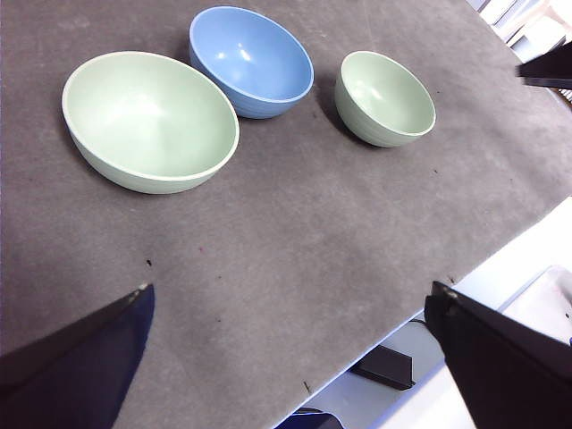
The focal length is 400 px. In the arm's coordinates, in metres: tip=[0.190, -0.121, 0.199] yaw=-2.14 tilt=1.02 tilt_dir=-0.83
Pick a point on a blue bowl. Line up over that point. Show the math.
Blue bowl: pixel (259, 64)
Spot straight below the gripper: (185, 405)
Offset right in the image ≈ 0.031 m
Offset up in the image ≈ 0.377 m
Image right, in the arm's axes = (cos(yaw), sin(yaw)) = (cos(-2.14), sin(-2.14)) = (-0.539, -0.842)
Image up, in the arm's axes = (-sin(yaw), cos(yaw)) = (0.842, -0.539)
Move = offset right · image right + offset up · image up = 0.031 · (-0.539, -0.842) + 0.377 · (0.842, -0.539) = (0.301, -0.229) m
New position = tip + move = (0.190, -0.121) + (0.301, -0.229) = (0.491, -0.350) m
Distance to move = √(0.301² + (-0.229)²) = 0.378 m
Already lined up (within 0.02 m)? 0.378 ≥ 0.02, so no
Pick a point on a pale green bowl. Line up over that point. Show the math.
Pale green bowl: pixel (154, 125)
Spot straight below the gripper: (185, 405)
Offset right in the image ≈ -0.066 m
Offset up in the image ≈ 0.238 m
Image right, in the arm's axes = (cos(yaw), sin(yaw)) = (cos(-2.14), sin(-2.14)) = (-0.539, -0.842)
Image up, in the arm's axes = (-sin(yaw), cos(yaw)) = (0.842, -0.539)
Move = offset right · image right + offset up · image up = -0.066 · (-0.539, -0.842) + 0.238 · (0.842, -0.539) = (0.236, -0.073) m
New position = tip + move = (0.190, -0.121) + (0.236, -0.073) = (0.426, -0.194) m
Distance to move = √(0.236² + (-0.073)²) = 0.247 m
Already lined up (within 0.02 m)? 0.247 ≥ 0.02, so no
